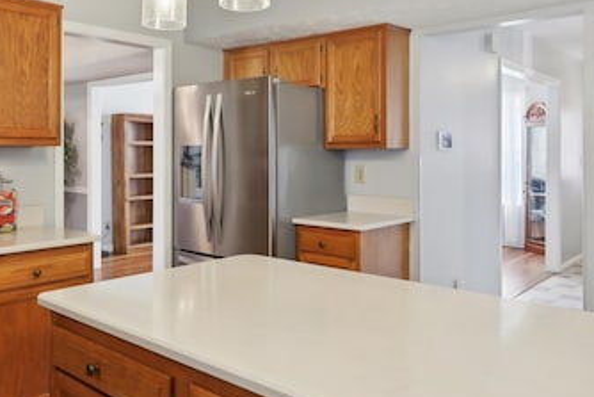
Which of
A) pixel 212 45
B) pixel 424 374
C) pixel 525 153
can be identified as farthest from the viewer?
pixel 525 153

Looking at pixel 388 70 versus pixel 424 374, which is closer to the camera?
pixel 424 374

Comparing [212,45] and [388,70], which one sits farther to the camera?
[212,45]

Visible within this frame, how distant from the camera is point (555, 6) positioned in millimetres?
3102

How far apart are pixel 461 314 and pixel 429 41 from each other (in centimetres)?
275

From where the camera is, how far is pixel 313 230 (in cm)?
349

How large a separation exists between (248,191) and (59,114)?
1183 mm

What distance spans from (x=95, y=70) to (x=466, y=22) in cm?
419

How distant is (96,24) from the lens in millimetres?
3469

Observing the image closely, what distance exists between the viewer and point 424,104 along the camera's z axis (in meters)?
3.81

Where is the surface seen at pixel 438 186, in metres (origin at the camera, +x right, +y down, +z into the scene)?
(0.97, -0.09, 4.04)

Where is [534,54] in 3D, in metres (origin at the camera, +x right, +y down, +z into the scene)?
(2.47, -1.52, 6.15)

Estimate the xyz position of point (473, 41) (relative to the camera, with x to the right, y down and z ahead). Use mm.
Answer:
(1334, -1198, 4419)

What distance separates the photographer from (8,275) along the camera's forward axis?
248 centimetres

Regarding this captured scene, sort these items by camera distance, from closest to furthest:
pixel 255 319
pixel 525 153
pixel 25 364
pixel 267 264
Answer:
1. pixel 255 319
2. pixel 267 264
3. pixel 25 364
4. pixel 525 153

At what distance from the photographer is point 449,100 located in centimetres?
414

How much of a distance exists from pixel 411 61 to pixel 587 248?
1.51 meters

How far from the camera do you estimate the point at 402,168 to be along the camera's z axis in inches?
150

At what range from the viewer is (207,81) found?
428 centimetres

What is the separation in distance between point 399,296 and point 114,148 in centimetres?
635

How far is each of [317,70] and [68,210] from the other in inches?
191

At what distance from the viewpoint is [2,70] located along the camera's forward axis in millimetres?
2731

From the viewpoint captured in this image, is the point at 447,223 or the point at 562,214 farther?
the point at 562,214
